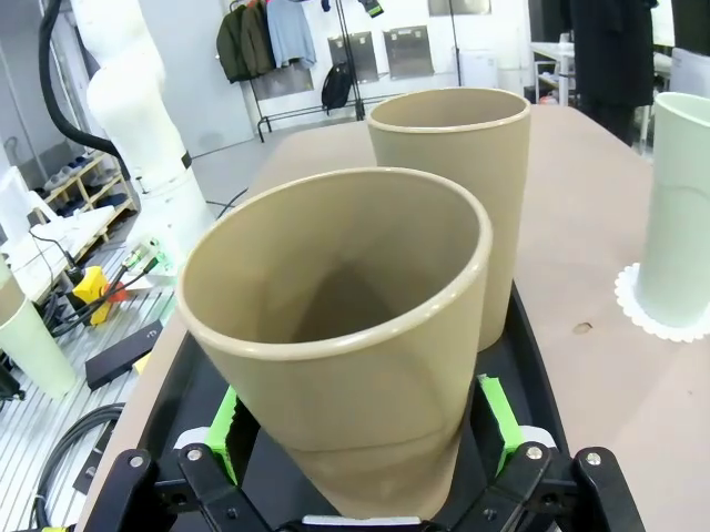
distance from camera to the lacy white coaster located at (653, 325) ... 24.4 cm
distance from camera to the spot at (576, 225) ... 36.2 cm
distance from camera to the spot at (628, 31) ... 128.4 cm
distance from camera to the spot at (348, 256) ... 14.1 cm
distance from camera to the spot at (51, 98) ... 48.0 cm
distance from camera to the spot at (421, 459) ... 11.0 cm
